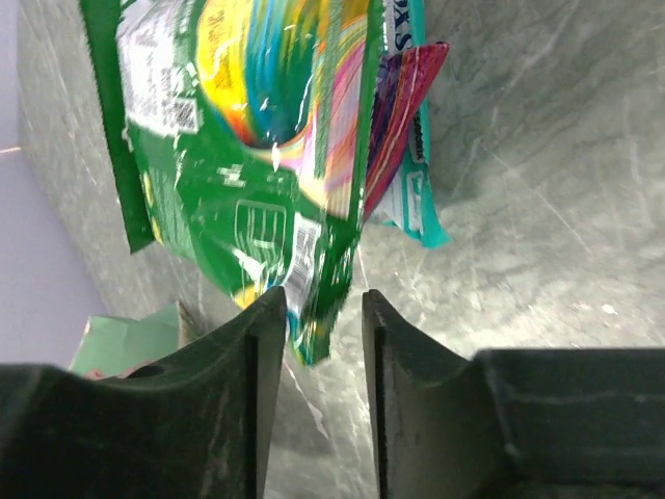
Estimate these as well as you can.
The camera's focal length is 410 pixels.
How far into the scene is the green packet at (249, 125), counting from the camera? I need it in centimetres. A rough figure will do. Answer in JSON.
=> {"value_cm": 14}
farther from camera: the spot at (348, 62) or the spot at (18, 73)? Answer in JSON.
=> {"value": "spot at (18, 73)"}
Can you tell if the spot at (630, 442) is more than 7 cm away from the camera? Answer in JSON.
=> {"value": false}
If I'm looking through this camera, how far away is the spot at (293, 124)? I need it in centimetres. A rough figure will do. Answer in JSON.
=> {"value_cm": 13}
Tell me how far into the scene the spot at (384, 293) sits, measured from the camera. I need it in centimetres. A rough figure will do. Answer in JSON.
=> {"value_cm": 26}
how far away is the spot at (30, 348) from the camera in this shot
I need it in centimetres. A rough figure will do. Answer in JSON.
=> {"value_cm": 69}
